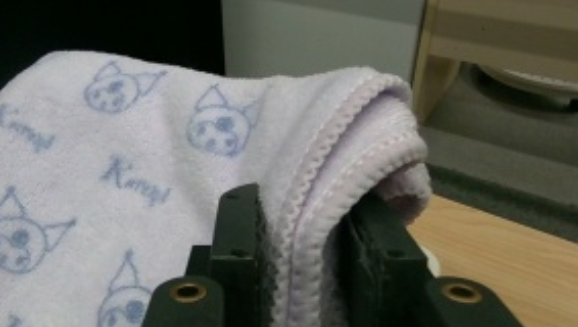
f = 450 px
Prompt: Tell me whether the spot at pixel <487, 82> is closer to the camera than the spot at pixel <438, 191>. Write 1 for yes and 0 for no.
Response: 0

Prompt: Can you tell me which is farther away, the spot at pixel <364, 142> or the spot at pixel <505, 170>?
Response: The spot at pixel <505, 170>.

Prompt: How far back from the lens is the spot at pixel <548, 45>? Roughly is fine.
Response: 4 feet.

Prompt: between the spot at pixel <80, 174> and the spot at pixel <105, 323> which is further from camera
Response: The spot at pixel <80, 174>.

